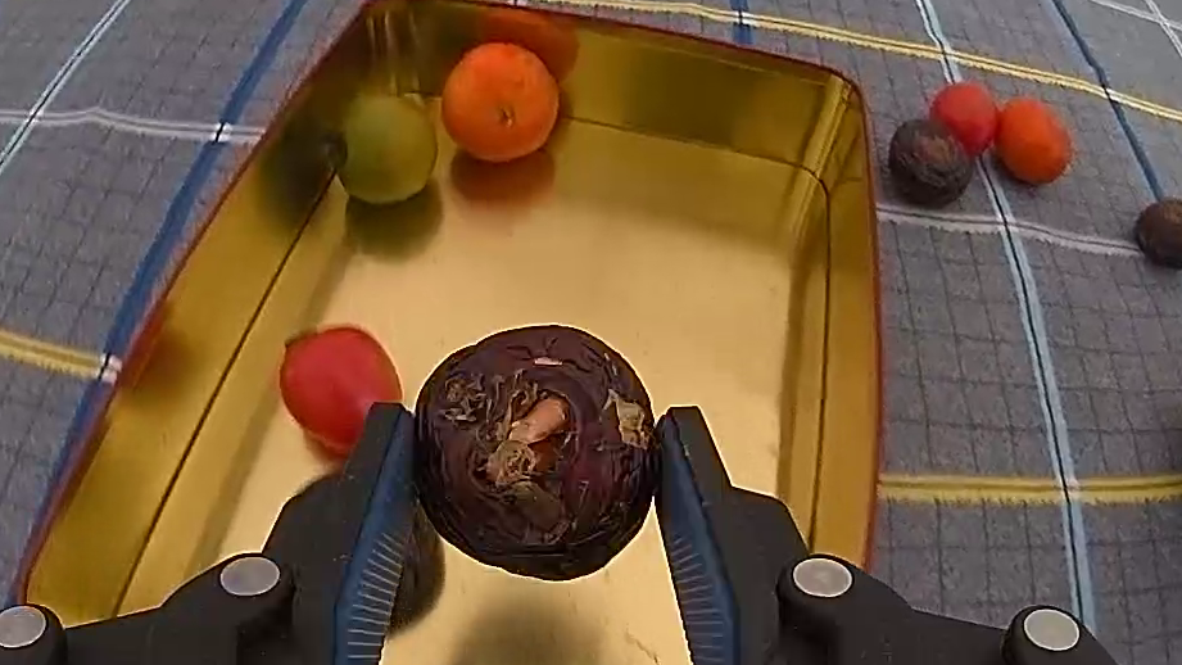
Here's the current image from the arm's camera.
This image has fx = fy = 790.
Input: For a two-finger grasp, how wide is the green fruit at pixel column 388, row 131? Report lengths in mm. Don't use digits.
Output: Thirty millimetres.
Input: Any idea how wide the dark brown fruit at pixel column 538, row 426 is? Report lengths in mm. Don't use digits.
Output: Thirty-three millimetres.
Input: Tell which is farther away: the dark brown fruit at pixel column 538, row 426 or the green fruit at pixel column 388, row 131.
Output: The green fruit.
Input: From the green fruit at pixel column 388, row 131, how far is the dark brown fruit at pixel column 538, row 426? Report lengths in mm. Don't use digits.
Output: One hundred sixty-one millimetres.
